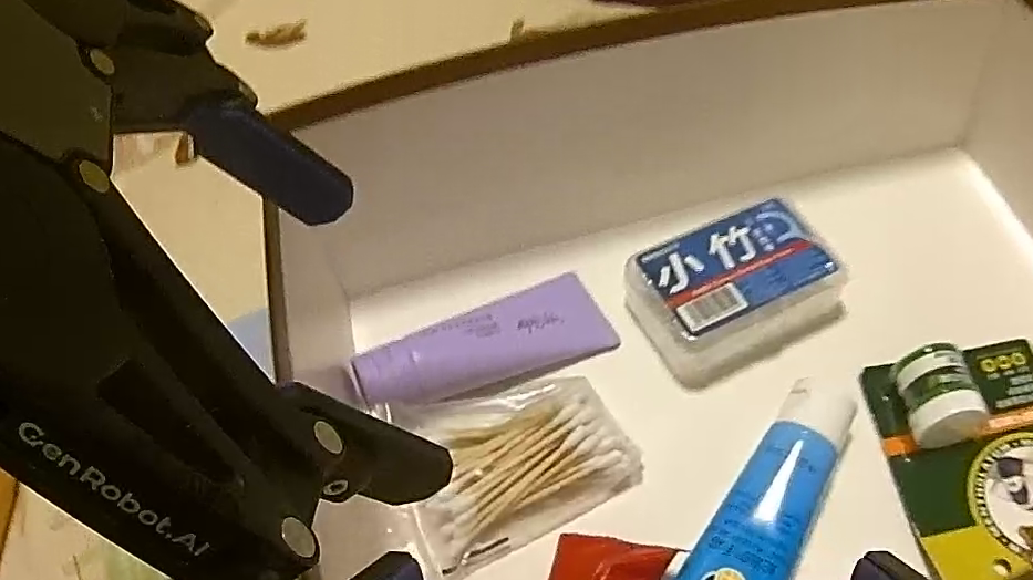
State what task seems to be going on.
The gripper seems to be picking up or placing small personal care items in a box.

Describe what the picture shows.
A black robotic gripper is at the edge of an open white box holding a purple tube, a bag of cotton swabs, a clear case with a blue label, a blue tube and a few other small items.

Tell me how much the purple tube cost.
I can't tell its price from the photo.

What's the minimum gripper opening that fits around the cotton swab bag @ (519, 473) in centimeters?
8.1

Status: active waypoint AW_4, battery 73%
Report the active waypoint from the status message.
AW_4

